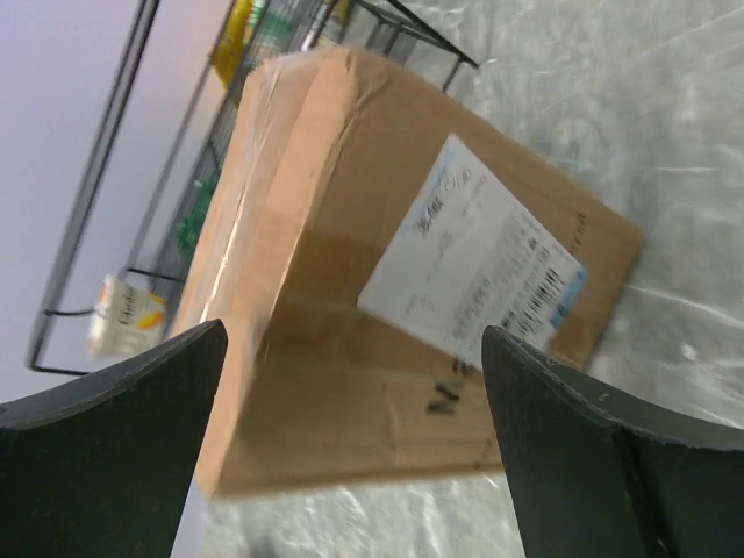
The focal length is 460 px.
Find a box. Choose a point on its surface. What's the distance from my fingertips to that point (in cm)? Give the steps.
Where the fingertips would meet: pixel (352, 336), depth ≈ 14.9 cm
Box: pixel (324, 327), depth ≈ 16.6 cm
Forward = object depth − fingertip depth = 16.6 − 14.9 = 1.7 cm
Right of the fingertips ≈ -1.1 cm
Down from the fingertips ≈ -0.1 cm
Distance = √(forward² + right² + down²) = √(1.7² + (-1.1)² + (-0.1)²) = 2.0 cm
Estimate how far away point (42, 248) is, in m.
0.52
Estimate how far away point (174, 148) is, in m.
0.63
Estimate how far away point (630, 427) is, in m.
0.07
